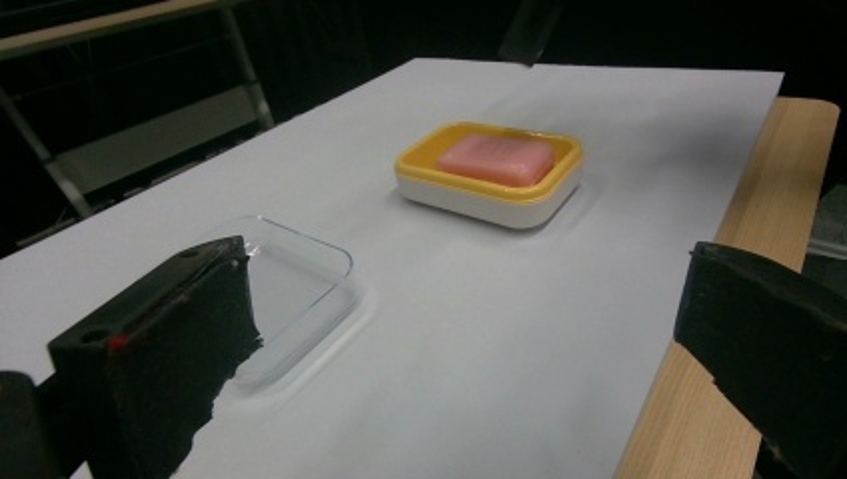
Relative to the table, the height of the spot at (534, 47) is 4.5 inches.
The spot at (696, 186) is 0.0 inches above the table.
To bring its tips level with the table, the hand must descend 4.4 inches.
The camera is 7.3 inches above the table.
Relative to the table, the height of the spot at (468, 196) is 1.1 inches.
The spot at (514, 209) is 0.9 inches above the table.
